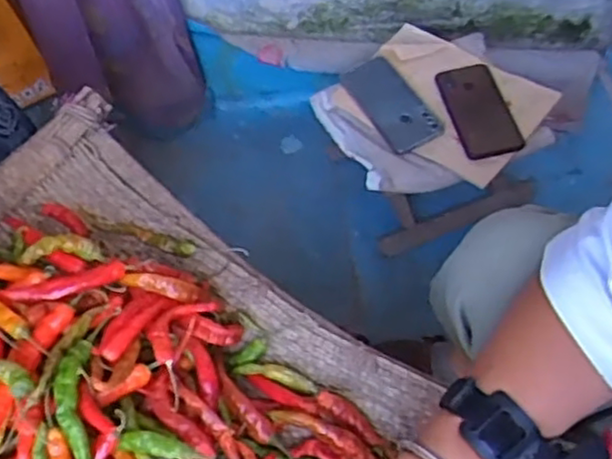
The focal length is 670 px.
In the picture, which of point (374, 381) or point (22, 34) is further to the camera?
point (22, 34)

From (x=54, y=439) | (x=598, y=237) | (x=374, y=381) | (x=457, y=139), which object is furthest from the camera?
(x=457, y=139)

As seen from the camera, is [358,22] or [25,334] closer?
[25,334]

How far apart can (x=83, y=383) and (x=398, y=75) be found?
655 mm

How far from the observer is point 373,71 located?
0.98 meters

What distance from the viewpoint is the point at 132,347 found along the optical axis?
0.53m

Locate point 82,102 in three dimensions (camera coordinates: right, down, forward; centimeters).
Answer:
(-23.0, -13.1, 69.4)

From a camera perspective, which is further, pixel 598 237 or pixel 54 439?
pixel 54 439

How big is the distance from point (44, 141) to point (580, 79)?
2.879ft

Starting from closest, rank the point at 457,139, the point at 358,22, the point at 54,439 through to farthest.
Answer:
the point at 54,439 → the point at 457,139 → the point at 358,22

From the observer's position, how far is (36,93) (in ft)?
3.95

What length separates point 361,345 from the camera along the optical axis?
0.55 meters

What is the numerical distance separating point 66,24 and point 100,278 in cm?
57.9

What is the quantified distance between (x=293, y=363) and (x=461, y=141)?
1.557ft

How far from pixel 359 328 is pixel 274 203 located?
26.1 centimetres

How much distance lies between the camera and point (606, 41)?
118.7 centimetres

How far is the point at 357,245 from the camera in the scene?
3.334 feet

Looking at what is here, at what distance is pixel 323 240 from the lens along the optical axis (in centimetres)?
102.6

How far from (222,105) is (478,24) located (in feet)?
1.50

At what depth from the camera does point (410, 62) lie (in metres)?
0.99

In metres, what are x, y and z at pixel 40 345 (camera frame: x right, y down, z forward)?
(-0.201, 0.087, 0.511)

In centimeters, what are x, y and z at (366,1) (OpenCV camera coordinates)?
(9.5, -35.8, 105.9)

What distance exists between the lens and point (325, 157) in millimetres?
1118
